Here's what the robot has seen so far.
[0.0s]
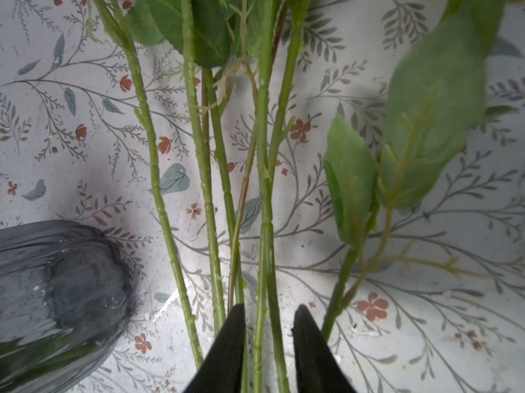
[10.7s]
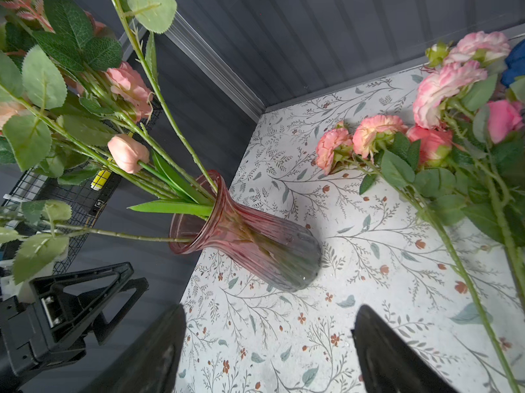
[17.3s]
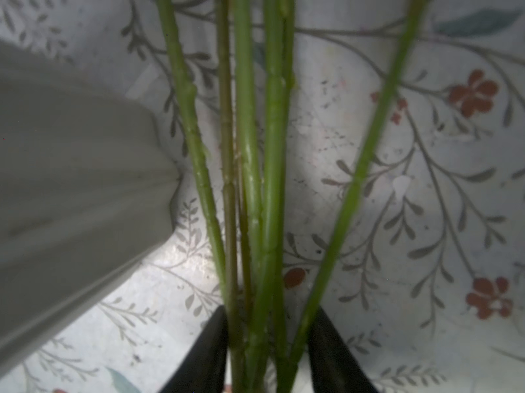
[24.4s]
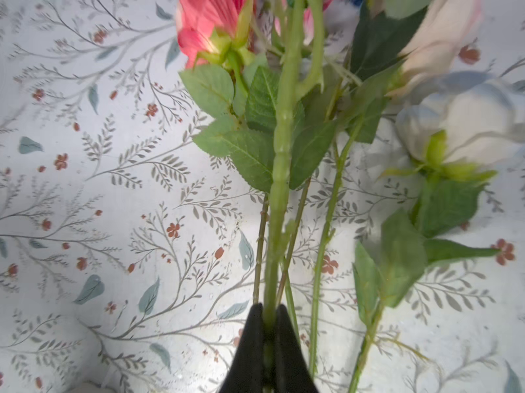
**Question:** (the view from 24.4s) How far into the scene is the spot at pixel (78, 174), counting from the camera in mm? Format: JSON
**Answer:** {"answer_mm": 228}

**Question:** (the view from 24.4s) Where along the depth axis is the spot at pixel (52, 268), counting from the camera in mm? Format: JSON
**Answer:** {"answer_mm": 222}

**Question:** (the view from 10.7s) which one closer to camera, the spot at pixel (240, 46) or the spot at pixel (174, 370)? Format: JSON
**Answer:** {"answer": "spot at pixel (174, 370)"}

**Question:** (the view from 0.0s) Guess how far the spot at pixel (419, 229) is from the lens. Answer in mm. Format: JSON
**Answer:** {"answer_mm": 119}

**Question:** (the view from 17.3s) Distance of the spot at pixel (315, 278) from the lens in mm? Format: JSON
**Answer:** {"answer_mm": 93}

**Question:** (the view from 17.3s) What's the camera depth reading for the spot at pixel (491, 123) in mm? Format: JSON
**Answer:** {"answer_mm": 78}

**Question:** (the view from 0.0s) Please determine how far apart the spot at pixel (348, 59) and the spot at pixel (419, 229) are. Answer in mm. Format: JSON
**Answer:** {"answer_mm": 100}

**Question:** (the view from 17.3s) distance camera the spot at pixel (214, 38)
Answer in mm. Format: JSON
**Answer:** {"answer_mm": 83}

